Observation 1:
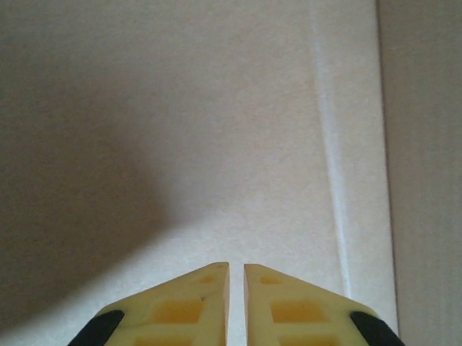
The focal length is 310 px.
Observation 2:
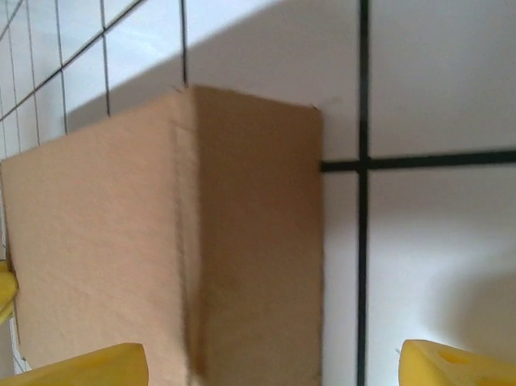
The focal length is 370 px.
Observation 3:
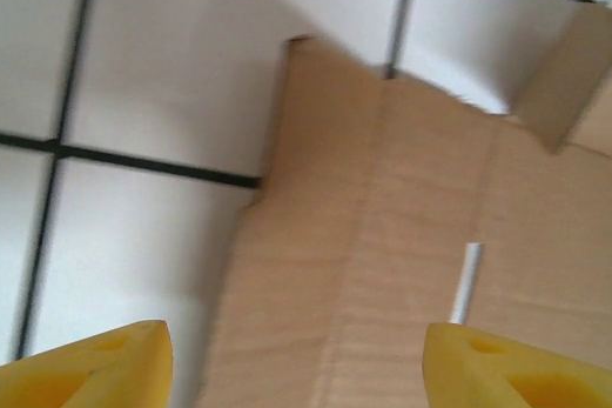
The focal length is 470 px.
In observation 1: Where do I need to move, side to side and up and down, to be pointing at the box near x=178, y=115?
20 mm left and 39 mm up.
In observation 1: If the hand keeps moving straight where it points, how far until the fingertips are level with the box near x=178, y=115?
The box near x=178, y=115: 35 mm.
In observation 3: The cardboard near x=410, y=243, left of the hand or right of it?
Right.
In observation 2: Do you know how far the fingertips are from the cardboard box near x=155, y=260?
I'd put it at 45 mm.
